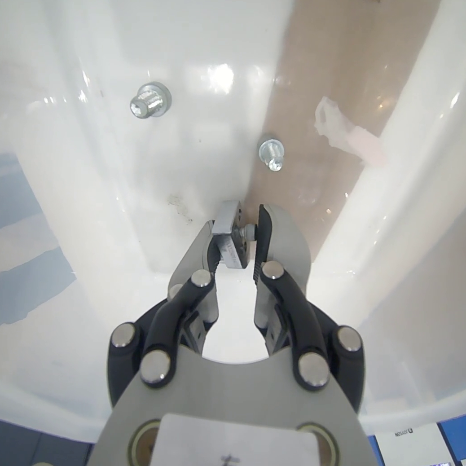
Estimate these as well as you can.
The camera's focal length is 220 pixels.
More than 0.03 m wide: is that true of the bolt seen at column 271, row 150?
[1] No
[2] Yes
1
